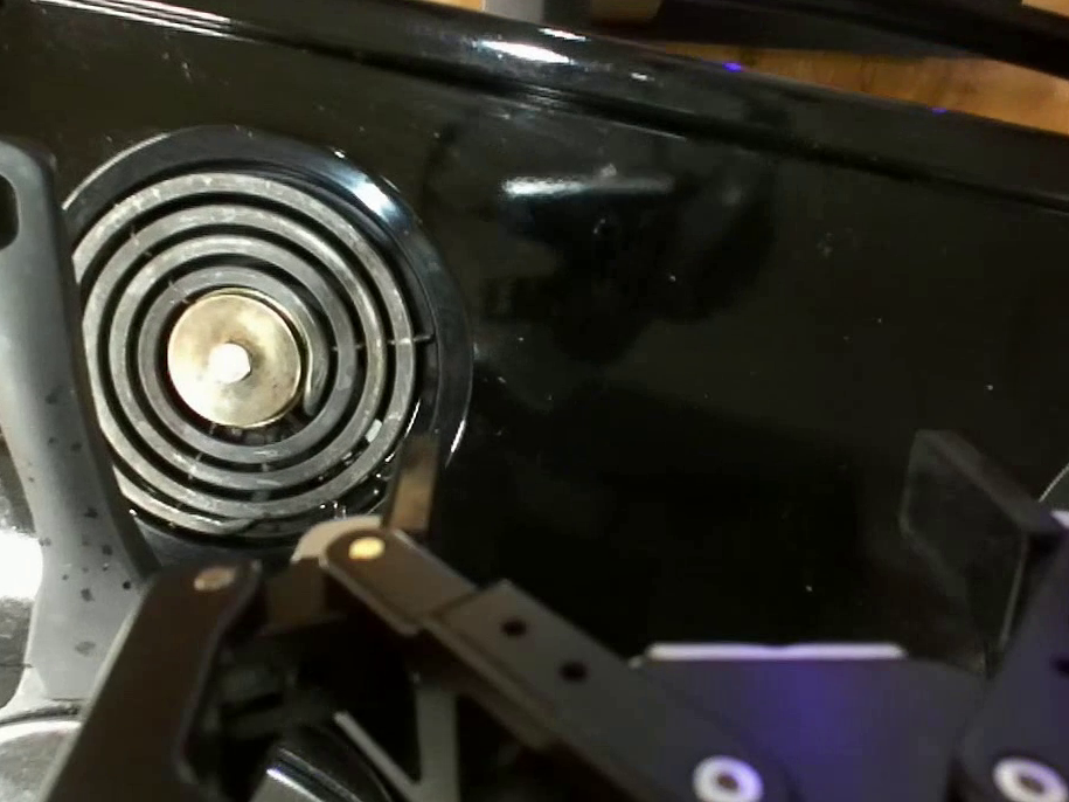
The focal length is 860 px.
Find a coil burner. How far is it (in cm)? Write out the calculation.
Location: (259, 326)
Edge pixels: (244, 164), (292, 535)
Span in pixels = √((292 − 244)² + (535 − 164)²) = 374 px
Actual span ≈ 15.2 cm
Depth = focal length × actual span / span in pixels = 860 × 15.2 / 374 = 35.0 cm
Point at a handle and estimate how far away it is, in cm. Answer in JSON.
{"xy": [9, 250], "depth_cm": 24.6}
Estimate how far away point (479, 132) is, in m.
0.33
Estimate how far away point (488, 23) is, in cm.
32.3
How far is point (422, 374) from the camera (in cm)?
34.9
